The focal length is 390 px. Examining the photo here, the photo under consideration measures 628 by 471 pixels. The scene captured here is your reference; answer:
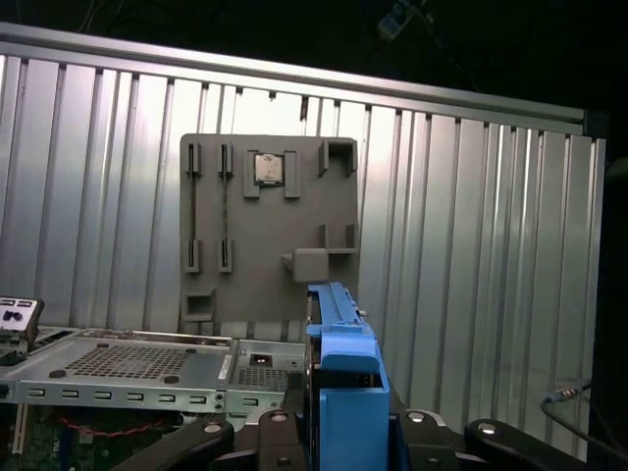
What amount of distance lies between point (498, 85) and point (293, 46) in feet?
2.357

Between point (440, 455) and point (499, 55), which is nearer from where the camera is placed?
point (440, 455)

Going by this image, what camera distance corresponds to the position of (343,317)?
0.140 m

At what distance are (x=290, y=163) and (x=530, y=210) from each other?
316 millimetres

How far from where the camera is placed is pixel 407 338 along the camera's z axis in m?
0.478

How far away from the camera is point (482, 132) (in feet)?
1.632

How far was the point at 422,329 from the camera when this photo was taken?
480 millimetres

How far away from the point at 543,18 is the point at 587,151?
1160 millimetres

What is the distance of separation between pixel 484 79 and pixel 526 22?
26.5 cm

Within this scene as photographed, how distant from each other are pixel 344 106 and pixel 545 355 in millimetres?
408

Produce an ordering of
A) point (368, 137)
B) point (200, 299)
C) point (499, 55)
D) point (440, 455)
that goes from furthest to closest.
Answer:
point (499, 55) → point (368, 137) → point (200, 299) → point (440, 455)

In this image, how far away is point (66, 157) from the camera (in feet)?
1.418

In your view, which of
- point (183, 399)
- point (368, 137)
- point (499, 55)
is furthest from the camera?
point (499, 55)

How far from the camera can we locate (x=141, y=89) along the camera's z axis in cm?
44.5

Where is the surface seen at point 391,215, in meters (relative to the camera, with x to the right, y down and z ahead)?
(0.095, -0.031, 0.481)

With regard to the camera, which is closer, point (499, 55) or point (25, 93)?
point (25, 93)

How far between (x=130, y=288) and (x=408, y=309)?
0.329 meters

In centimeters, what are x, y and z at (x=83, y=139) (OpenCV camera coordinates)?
(-26.0, -11.4, 43.5)

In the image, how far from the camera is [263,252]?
1.475 ft

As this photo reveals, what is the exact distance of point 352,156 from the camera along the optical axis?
0.431 metres

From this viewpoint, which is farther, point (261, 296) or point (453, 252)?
point (453, 252)

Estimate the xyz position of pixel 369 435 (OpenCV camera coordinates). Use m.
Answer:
(0.016, 0.057, 0.112)

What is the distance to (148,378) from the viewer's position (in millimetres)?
294
